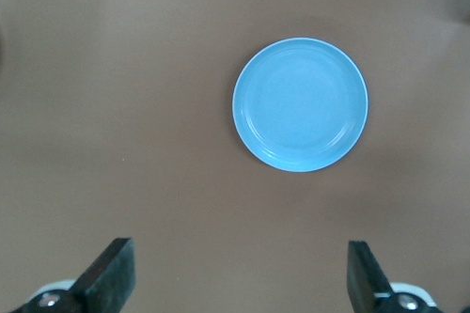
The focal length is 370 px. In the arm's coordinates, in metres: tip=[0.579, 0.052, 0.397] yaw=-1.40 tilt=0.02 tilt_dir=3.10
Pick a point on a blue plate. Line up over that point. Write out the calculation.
Blue plate: at (300, 97)
Spot straight below the gripper: (260, 120)
Offset right in the image ≈ 0.062 m
Offset up in the image ≈ 0.034 m
Image right, in the arm's axes = (cos(yaw), sin(yaw)) = (cos(-1.40), sin(-1.40)) = (0.170, -0.985)
Image up, in the arm's axes = (-sin(yaw), cos(yaw)) = (0.985, 0.170)
Move = offset right · image right + offset up · image up = 0.062 · (0.170, -0.985) + 0.034 · (0.985, 0.170) = (0.044, -0.055) m
New position = tip + move = (0.579, 0.052) + (0.044, -0.055) = (0.623, -0.003) m
Length of the move = √(0.044² + (-0.055)²) = 0.070 m
Already lined up (within 0.02 m)? 0.070 ≥ 0.02, so no
